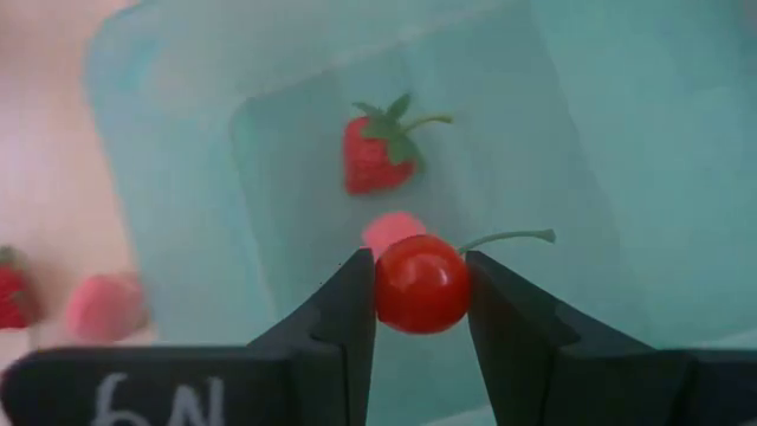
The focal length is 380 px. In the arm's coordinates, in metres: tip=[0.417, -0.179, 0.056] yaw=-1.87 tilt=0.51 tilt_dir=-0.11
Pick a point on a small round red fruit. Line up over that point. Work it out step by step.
Small round red fruit: at (421, 271)
Spot straight below the gripper: (415, 277)
Gap right in the image ≈ 0.002 m
Gap up in the image ≈ 0.002 m
Image right, in the arm's axes = (cos(yaw), sin(yaw)) = (cos(-1.87), sin(-1.87)) = (-0.295, -0.956)
Image up, in the arm's axes = (-sin(yaw), cos(yaw)) = (0.956, -0.295)
Move = gap right × image right + gap up × image up = 0.002 × (-0.295, -0.956) + 0.002 × (0.956, -0.295) = (0.001, -0.003) m
Goal = tip + move = (0.417, -0.179) + (0.001, -0.003) = (0.418, -0.182) m
Length of the move = √(0.001² + (-0.003)²) = 0.003 m
Already lined up (within 0.02 m)? 0.003 < 0.02, so yes
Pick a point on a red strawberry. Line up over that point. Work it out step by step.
Red strawberry: at (382, 154)
Spot straight below the gripper: (415, 277)
Gap right in the image ≈ -0.013 m
Gap up in the image ≈ 0.046 m
Image right, in the arm's axes = (cos(yaw), sin(yaw)) = (cos(-1.87), sin(-1.87)) = (-0.295, -0.956)
Image up, in the arm's axes = (-sin(yaw), cos(yaw)) = (0.956, -0.295)
Move = gap right × image right + gap up × image up = -0.013 × (-0.295, -0.956) + 0.046 × (0.956, -0.295) = (0.048, -0.001) m
Goal = tip + move = (0.417, -0.179) + (0.048, -0.001) = (0.465, -0.180) m
Length of the move = √(0.048² + (-0.001)²) = 0.048 m
Already lined up (within 0.02 m)? 0.048 ≥ 0.02, so no
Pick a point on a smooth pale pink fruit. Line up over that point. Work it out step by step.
Smooth pale pink fruit: at (107, 311)
Spot straight below the gripper: (415, 277)
Gap right in the image ≈ -0.134 m
Gap up in the image ≈ -0.017 m
Image right, in the arm's axes = (cos(yaw), sin(yaw)) = (cos(-1.87), sin(-1.87)) = (-0.295, -0.956)
Image up, in the arm's axes = (-sin(yaw), cos(yaw)) = (0.956, -0.295)
Move = gap right × image right + gap up × image up = -0.134 × (-0.295, -0.956) + (-0.017) × (0.956, -0.295) = (0.023, 0.133) m
Goal = tip + move = (0.417, -0.179) + (0.023, 0.133) = (0.440, -0.046) m
Length of the move = √(0.023² + 0.133²) = 0.135 m
Already lined up (within 0.02 m)? 0.135 ≥ 0.02, so no
